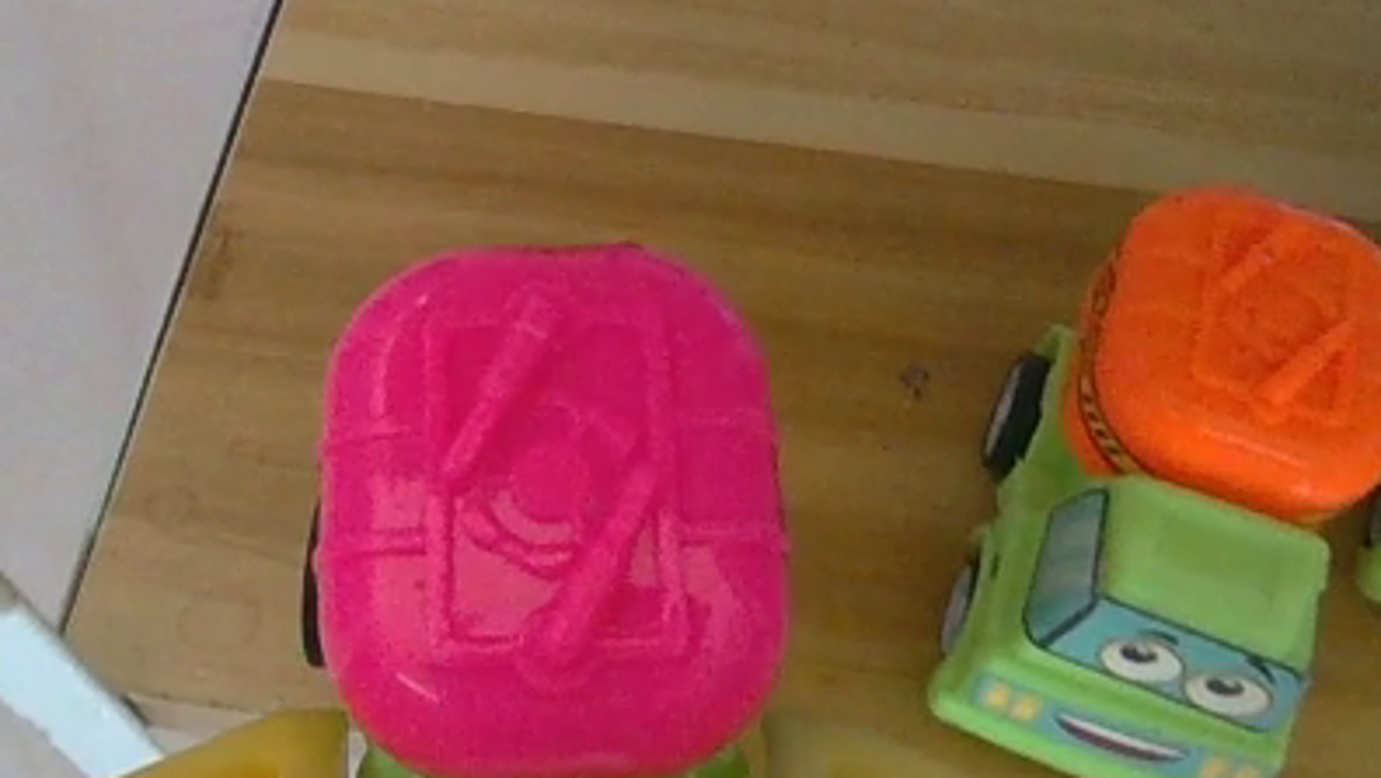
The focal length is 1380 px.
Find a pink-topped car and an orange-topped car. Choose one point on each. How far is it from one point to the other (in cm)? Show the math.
Pink-topped car: at (552, 542), depth ≈ 7.4 cm
Orange-topped car: at (1239, 350), depth ≈ 11.5 cm
Gap in the image plane ≈ 5.9 cm
Depth gap = 11.5 - 7.4 = 4.1 cm
Straight-line distance = √(gap in the image plane² + depth gap²) = √(5.9² + 4.1²) = 7.2 cm
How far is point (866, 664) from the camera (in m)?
0.136
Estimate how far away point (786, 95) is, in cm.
17.5
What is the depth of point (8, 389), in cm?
33.2
